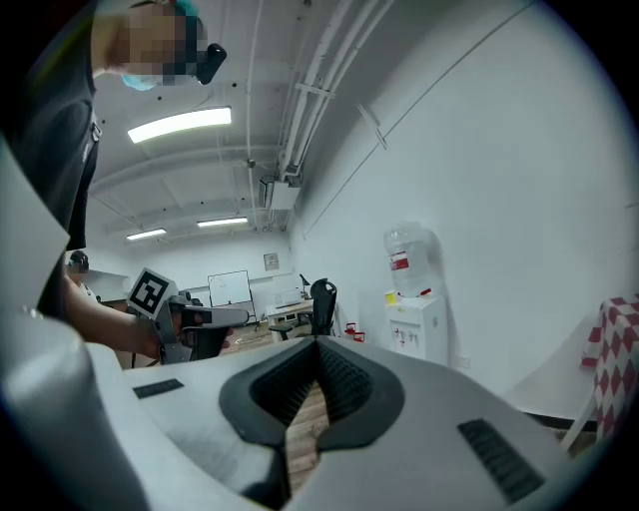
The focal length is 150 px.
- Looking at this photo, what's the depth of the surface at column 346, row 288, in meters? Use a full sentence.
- In this image, the depth of the surface at column 346, row 288 is roughly 1.960 m.
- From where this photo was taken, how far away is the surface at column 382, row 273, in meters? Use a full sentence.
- From the viewpoint of this photo, the surface at column 382, row 273 is 1.329 m away.
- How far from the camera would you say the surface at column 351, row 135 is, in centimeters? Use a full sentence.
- In camera coordinates, the surface at column 351, row 135 has a depth of 136.9 cm.
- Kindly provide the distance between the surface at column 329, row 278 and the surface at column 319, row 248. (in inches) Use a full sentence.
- The estimated distance from the surface at column 319, row 248 to the surface at column 329, row 278 is 23.1 in.
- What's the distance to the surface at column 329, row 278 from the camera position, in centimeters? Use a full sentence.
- The surface at column 329, row 278 sits 239.7 cm from the camera.
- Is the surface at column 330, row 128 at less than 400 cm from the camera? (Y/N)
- Y
